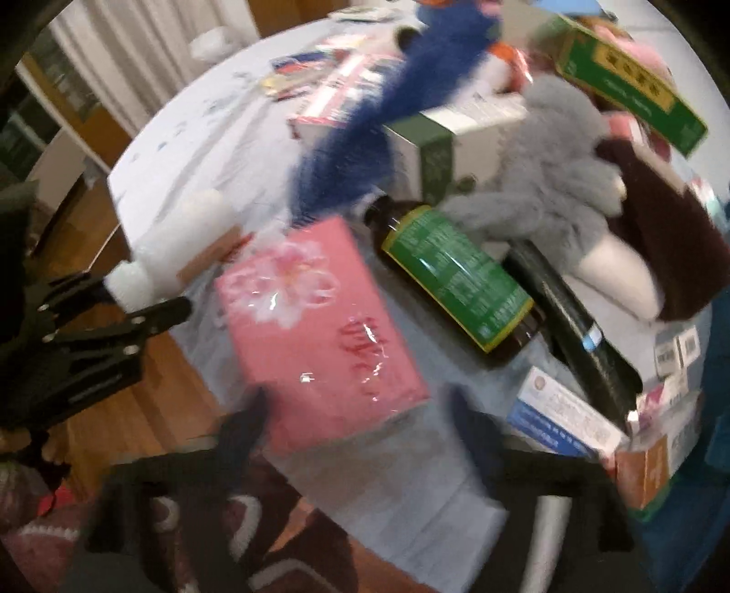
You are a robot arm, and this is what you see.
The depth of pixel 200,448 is 7 cm.
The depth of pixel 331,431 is 12 cm.
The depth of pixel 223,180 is 25 cm.
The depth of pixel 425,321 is 17 cm.
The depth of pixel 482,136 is 14 cm.
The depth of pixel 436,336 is 17 cm.
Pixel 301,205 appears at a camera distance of 17 cm.
